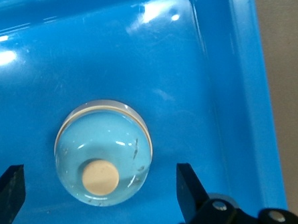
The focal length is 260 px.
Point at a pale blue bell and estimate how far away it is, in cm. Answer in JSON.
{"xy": [103, 152], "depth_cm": 14.3}
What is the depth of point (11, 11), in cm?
14.4
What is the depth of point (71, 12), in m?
0.164
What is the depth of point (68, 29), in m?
0.169
